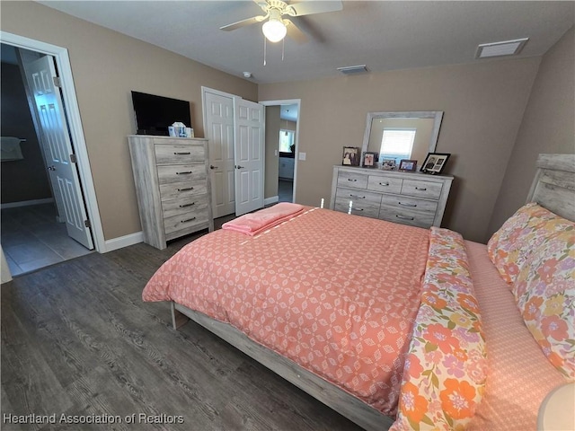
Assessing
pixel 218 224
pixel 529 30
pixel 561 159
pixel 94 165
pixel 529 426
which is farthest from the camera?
pixel 218 224

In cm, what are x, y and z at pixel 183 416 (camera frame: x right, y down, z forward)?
(-53, 102, 114)

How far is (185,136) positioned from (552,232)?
3347 millimetres

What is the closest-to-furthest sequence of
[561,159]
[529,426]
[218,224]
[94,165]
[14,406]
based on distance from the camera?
[529,426] → [14,406] → [561,159] → [94,165] → [218,224]

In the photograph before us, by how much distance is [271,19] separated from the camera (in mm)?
1565

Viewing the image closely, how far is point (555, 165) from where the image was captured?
4.79ft

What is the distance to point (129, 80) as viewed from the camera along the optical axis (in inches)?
101

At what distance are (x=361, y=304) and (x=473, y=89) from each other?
3.19 metres

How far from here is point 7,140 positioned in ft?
12.6

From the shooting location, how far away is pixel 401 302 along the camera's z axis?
3.27 feet

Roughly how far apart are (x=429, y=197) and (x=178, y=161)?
306cm

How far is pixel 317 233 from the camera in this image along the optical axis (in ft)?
5.74

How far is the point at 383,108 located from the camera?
3213 mm

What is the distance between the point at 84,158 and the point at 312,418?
3053 mm

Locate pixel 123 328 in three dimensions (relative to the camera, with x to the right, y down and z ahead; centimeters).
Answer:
(-119, 82, 164)

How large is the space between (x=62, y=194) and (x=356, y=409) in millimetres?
3726

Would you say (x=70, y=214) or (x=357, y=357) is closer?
(x=357, y=357)

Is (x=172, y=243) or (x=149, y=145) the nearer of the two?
(x=149, y=145)

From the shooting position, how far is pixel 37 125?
284 cm

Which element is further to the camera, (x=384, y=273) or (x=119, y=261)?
(x=119, y=261)

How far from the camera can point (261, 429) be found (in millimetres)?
1103

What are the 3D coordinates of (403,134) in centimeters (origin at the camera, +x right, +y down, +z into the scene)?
(164, -115, 317)

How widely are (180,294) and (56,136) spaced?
2533mm
